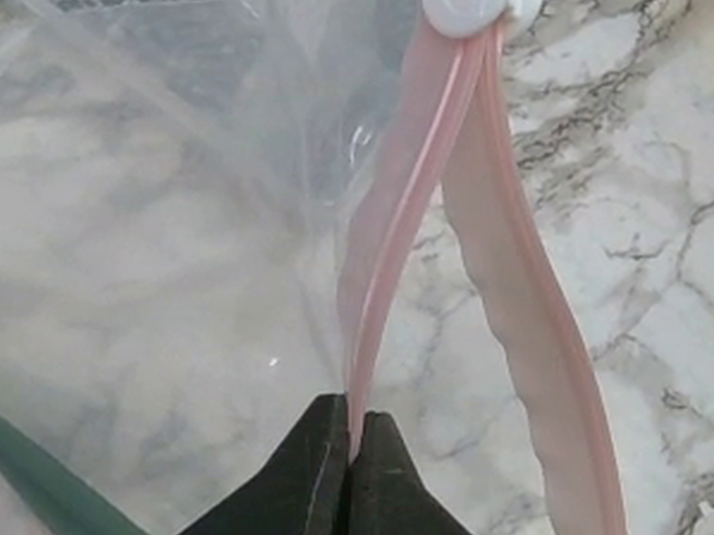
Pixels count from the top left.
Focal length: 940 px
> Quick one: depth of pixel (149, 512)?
0.358 meters
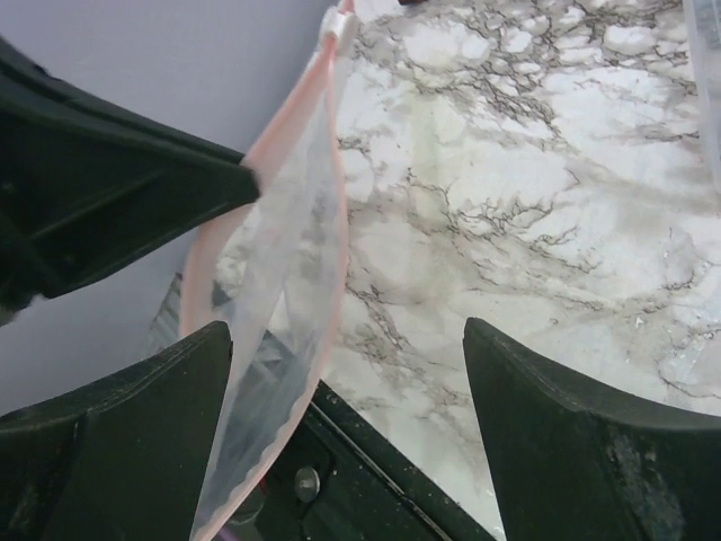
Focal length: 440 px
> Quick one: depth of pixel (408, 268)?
0.399 meters
